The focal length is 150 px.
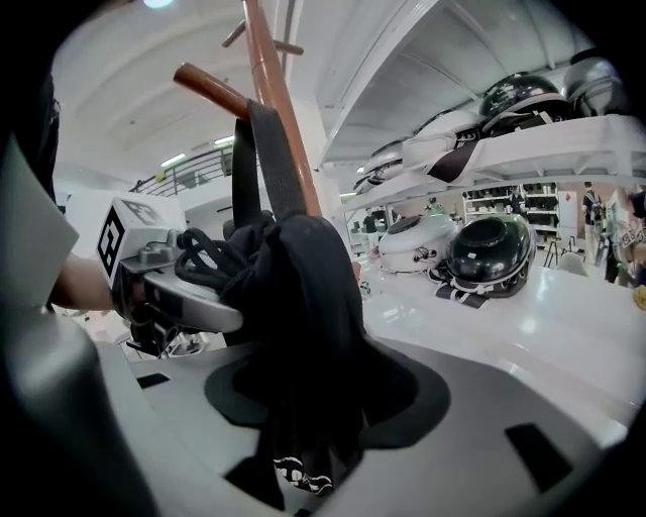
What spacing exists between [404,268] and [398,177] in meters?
0.43

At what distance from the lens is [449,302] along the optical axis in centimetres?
42.9

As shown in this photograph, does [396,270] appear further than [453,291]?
Yes

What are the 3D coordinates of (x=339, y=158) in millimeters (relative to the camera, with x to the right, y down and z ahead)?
(116, -831, 1090)

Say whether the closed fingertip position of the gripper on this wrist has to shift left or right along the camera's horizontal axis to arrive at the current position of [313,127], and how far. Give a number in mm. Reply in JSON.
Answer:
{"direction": "left", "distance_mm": 103}

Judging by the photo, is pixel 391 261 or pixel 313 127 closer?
pixel 391 261

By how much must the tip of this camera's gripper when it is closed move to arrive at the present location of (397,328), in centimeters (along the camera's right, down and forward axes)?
(23.0, 15.5, 32.0)

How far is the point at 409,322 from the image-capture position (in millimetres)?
430

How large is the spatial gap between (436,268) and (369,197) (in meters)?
0.46

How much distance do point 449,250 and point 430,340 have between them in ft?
1.35

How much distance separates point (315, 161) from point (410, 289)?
47.52 inches

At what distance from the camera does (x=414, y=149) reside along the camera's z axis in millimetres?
283

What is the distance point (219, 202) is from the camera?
3.18m

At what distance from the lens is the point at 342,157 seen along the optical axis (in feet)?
3.57

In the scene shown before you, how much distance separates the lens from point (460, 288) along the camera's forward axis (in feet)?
1.33

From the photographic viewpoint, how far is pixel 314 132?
1.16 metres

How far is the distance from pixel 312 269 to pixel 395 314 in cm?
52.3

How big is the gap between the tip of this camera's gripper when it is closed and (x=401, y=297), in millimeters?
574

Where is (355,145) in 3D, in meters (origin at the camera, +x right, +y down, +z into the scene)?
(0.219, -0.828, 0.934)

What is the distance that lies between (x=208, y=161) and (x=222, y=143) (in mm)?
617

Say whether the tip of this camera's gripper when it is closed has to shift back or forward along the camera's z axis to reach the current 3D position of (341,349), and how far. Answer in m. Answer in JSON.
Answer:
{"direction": "back", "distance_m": 0.029}

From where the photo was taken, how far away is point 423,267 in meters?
0.66

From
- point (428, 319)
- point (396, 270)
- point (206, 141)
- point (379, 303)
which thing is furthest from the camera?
point (206, 141)

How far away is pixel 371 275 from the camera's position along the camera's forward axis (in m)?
0.92

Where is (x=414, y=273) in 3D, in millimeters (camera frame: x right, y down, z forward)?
(435, 57, 684)

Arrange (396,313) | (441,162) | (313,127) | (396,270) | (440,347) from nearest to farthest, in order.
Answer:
(441,162), (440,347), (396,313), (396,270), (313,127)

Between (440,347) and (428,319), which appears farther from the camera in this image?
(428,319)
